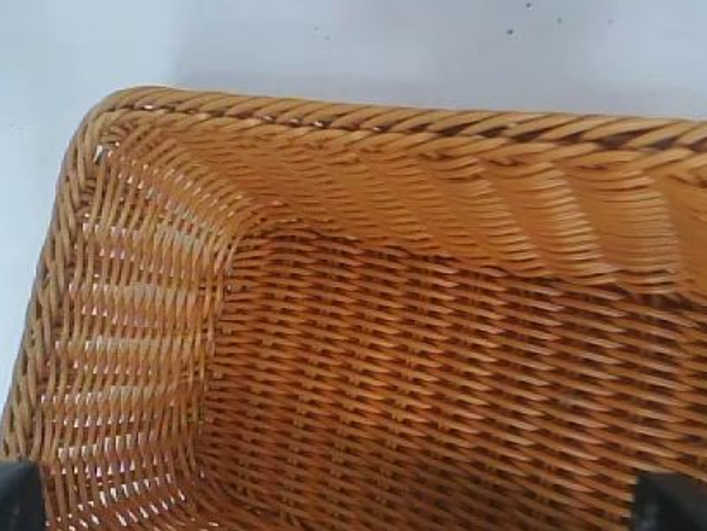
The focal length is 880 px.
**Question:** I'd like the distance from the camera to point x=258, y=156.
(A) 795 mm
(B) 318 mm
(C) 503 mm
**Answer:** (B)

**Question:** I'd like the distance from the camera to point x=312, y=464.
(A) 171 mm
(B) 351 mm
**Answer:** (B)

**Question:** I'd like the distance from the camera to point x=669, y=215.
(A) 112 mm
(B) 245 mm
**Answer:** (B)

**Question:** I'd like the distance from the camera to point x=602, y=49.
(A) 157 mm
(B) 326 mm
(C) 226 mm
**Answer:** (B)

